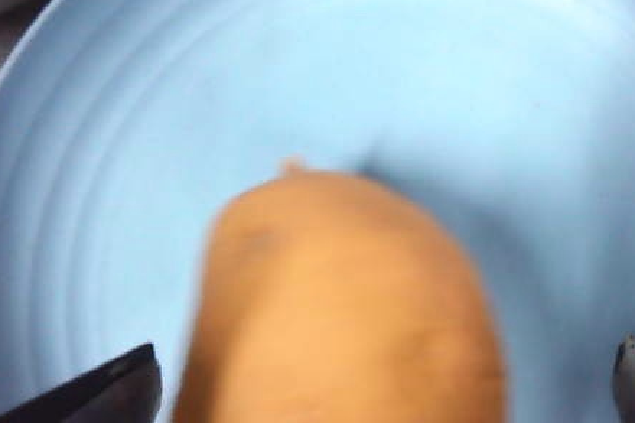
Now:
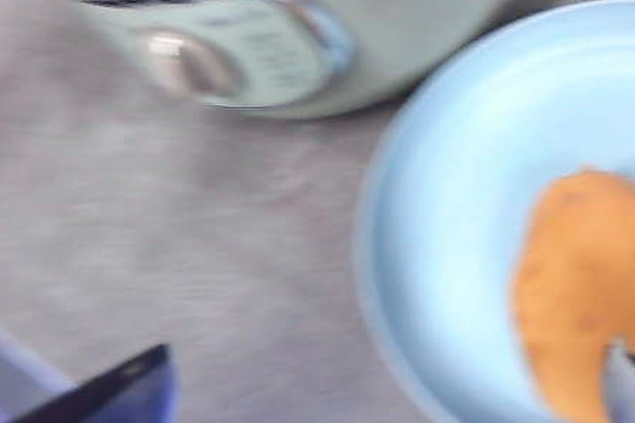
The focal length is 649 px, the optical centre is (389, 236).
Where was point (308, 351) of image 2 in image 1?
out of view
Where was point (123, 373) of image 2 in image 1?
on the gripper
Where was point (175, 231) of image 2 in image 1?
out of view
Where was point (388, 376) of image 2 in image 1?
out of view
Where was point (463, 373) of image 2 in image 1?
out of view
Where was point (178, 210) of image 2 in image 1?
out of view
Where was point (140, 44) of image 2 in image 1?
out of view
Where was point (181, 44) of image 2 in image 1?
out of view
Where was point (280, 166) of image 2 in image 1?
out of view
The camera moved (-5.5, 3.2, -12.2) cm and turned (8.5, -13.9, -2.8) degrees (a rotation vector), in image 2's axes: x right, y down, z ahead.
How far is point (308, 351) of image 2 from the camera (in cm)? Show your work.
Same point in image 1: out of view, so can't triangulate
Depth by eye ~ 30.6 cm
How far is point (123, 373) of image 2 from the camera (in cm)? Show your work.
Same point in image 1: it moves with the camera, so can't triangulate
Depth by eye ~ 11.2 cm
